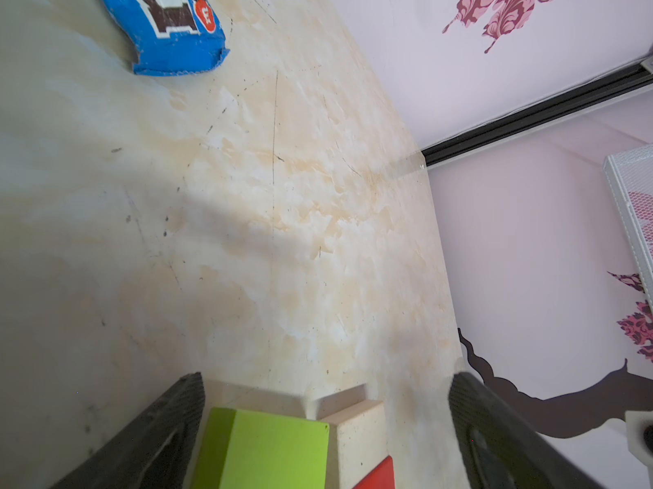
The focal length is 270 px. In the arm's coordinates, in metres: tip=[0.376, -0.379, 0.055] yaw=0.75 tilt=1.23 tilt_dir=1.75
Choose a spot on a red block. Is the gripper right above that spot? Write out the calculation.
Red block: pixel (384, 474)
Spot straight below the gripper: (249, 387)
Error right in the image ≈ 0.102 m
Error up in the image ≈ -0.046 m
Image right, in the arm's axes = (cos(yaw), sin(yaw)) = (cos(0.75), sin(0.75)) = (0.732, 0.682)
Image up, in the arm's axes = (-sin(yaw), cos(yaw)) = (-0.682, 0.732)
Move = error right · image right + error up · image up = 0.102 · (0.732, 0.682) + (-0.046) · (-0.682, 0.732) = (0.106, 0.036) m
Goal = tip + move = (0.376, -0.379) + (0.106, 0.036) = (0.482, -0.343) m
Length of the move = √(0.106² + 0.036²) = 0.112 m
Lined up (within 0.02 m)? 0.112 ≥ 0.02, so no
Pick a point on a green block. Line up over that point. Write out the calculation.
Green block: pixel (261, 450)
Spot straight below the gripper: (249, 387)
Error right in the image ≈ -0.002 m
Error up in the image ≈ -0.018 m
Image right, in the arm's axes = (cos(yaw), sin(yaw)) = (cos(0.75), sin(0.75)) = (0.732, 0.682)
Image up, in the arm's axes = (-sin(yaw), cos(yaw)) = (-0.682, 0.732)
Move = error right · image right + error up · image up = -0.002 · (0.732, 0.682) + (-0.018) · (-0.682, 0.732) = (0.011, -0.015) m
Goal = tip + move = (0.376, -0.379) + (0.011, -0.015) = (0.387, -0.394) m
Length of the move = √(0.011² + (-0.015)²) = 0.019 m
Lined up to begin with (within 0.02 m)? 0.019 < 0.02, so yes
